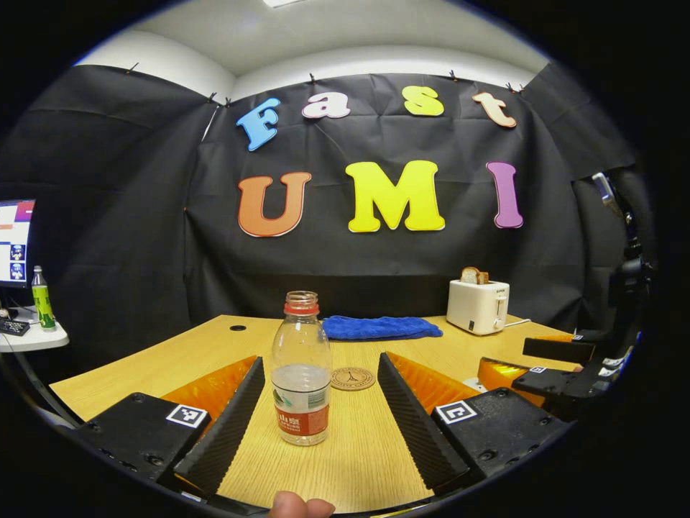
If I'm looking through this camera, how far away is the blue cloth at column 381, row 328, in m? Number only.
0.562

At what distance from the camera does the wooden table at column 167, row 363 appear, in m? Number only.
0.303

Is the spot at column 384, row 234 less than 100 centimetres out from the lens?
yes

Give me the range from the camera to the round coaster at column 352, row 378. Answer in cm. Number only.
35.2

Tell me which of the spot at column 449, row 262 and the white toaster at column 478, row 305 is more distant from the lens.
spot at column 449, row 262

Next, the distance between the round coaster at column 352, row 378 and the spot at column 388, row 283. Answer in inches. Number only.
18.0

